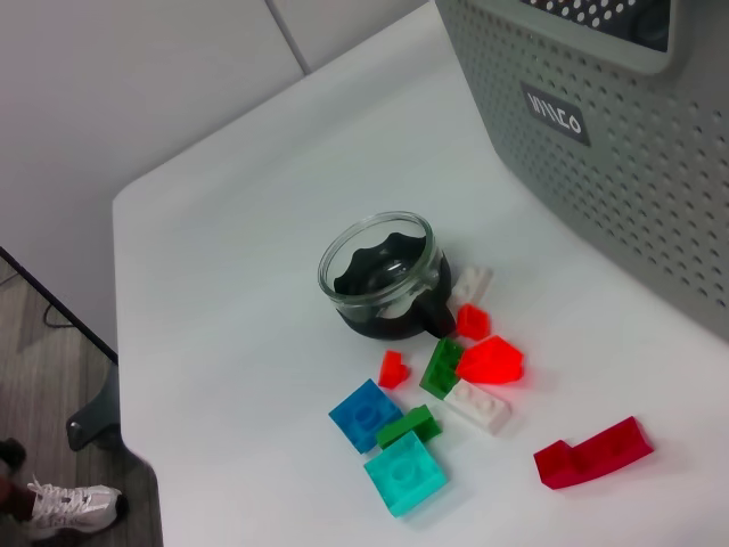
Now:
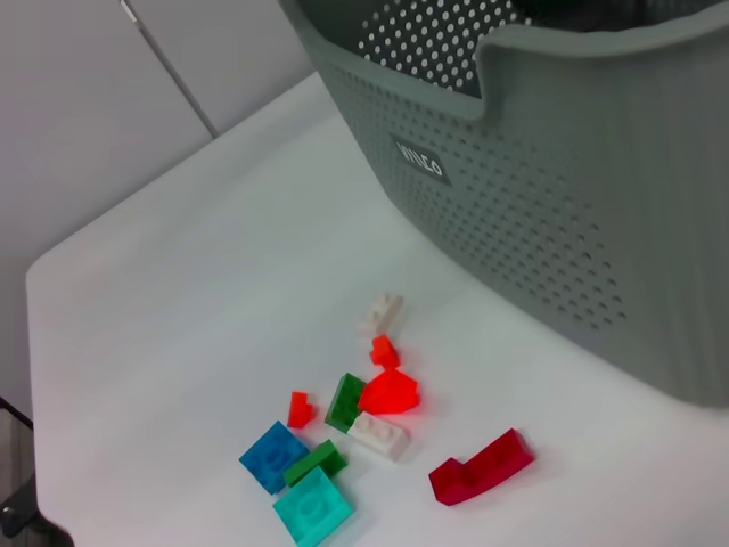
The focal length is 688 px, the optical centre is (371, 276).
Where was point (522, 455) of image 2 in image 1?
[641, 445]
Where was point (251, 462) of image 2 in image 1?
[341, 417]
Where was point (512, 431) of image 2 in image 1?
[631, 419]
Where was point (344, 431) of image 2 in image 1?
[440, 397]
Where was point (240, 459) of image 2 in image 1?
[330, 414]
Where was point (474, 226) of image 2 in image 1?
[609, 191]
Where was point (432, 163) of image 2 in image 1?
[570, 119]
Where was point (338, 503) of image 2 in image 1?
[433, 471]
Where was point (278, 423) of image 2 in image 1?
[370, 381]
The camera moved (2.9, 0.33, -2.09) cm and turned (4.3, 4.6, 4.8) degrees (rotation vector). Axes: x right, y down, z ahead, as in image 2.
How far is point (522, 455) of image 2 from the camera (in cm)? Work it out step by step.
In image 1: (641, 445)
Lens distortion: small
Without the rotation = (641, 445) rotated by (-4.3, -4.6, -4.8) degrees = (599, 474)
Shift in x = 599 − 522 = 77 px
Pixels from centre = 599 − 371 = 228 px
Depth = (focal length × move right − pixels from centre × move ahead) / shift = (688 × 2.9 − 228 × (-2.09)) / 77 = (1995.2 − (-476.52)) / 77 = 2471.72 / 77 = 32.1 cm
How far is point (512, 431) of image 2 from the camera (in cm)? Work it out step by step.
In image 1: (631, 419)
Lens distortion: small
Without the rotation = (631, 419) rotated by (-4.3, -4.6, -4.8) degrees = (586, 449)
Shift in x = 586 − 512 = 74 px
Pixels from centre = 586 − 371 = 215 px
Depth = (focal length × move right − pixels from centre × move ahead) / shift = (688 × 2.9 − 215 × (-2.09)) / 74 = (1995.2 − (-449.35)) / 74 = 2444.55 / 74 = 33.0 cm
